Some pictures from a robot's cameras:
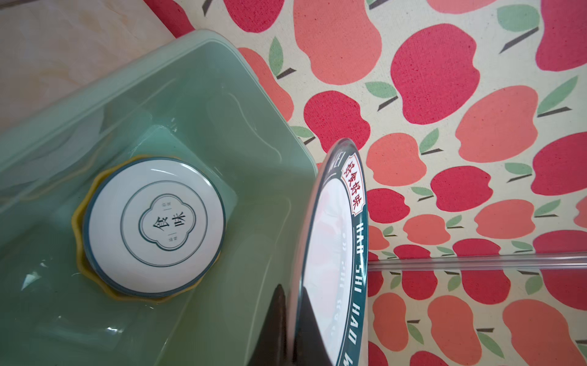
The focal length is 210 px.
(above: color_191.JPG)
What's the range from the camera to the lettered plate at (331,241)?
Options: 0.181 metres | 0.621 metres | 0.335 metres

0.181 metres

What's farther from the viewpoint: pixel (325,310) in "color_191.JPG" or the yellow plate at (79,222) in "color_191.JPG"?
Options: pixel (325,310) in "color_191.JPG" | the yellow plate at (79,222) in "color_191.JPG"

the yellow plate at (79,222) in "color_191.JPG"

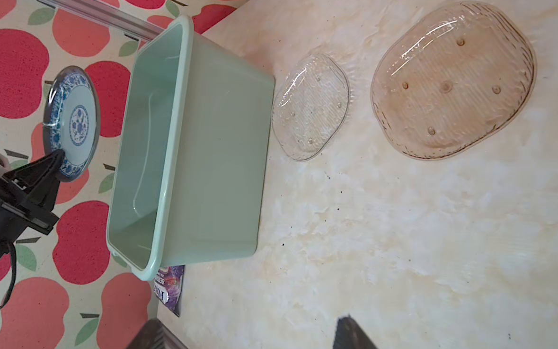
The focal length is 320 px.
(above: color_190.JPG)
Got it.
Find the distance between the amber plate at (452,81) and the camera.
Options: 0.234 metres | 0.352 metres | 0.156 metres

0.352 metres

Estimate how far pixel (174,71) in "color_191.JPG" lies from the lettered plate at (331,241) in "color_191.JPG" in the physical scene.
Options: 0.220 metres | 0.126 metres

0.220 metres

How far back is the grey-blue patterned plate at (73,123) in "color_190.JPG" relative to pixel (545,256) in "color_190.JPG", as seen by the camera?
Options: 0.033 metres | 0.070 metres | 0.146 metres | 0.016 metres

0.146 metres

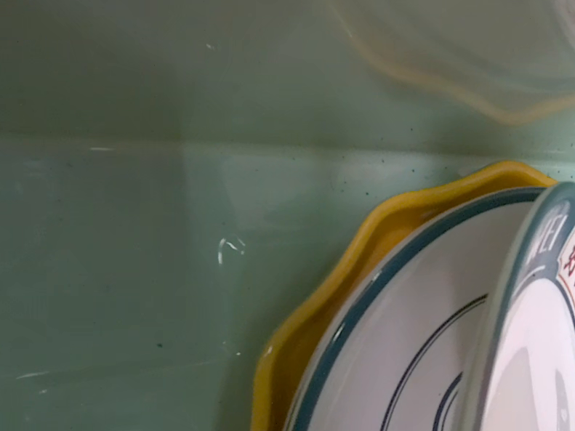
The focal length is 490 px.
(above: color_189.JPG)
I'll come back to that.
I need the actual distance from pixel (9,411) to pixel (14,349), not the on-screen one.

0.015 metres.

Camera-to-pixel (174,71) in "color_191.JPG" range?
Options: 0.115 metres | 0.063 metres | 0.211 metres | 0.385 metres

0.211 metres

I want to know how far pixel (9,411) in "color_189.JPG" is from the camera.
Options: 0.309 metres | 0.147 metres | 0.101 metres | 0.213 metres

0.147 metres

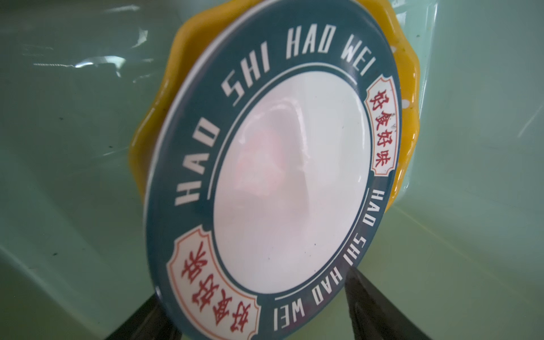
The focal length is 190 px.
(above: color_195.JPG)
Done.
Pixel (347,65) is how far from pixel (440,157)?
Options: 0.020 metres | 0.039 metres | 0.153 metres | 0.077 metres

0.153 metres

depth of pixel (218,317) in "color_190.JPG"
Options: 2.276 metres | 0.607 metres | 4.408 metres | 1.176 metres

0.607 metres

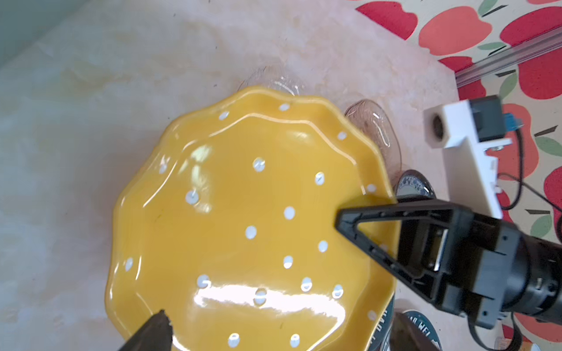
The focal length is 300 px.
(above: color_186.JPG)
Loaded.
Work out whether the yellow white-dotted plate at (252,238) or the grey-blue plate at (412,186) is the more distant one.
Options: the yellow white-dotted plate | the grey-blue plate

the grey-blue plate

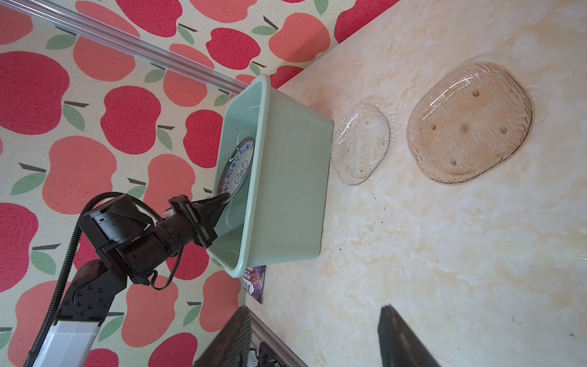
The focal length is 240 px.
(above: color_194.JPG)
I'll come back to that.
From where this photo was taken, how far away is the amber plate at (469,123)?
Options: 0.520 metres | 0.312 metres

0.312 metres

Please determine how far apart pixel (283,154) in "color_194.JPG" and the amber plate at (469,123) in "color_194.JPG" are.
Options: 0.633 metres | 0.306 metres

0.306 metres

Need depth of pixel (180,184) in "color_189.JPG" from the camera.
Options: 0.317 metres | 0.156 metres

0.156 metres

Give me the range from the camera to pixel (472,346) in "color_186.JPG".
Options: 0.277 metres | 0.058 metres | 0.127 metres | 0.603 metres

0.603 metres

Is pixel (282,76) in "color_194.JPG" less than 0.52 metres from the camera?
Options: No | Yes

No

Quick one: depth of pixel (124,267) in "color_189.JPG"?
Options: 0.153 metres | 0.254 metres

0.153 metres

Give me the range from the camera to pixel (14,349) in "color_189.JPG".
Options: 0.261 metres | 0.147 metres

0.147 metres

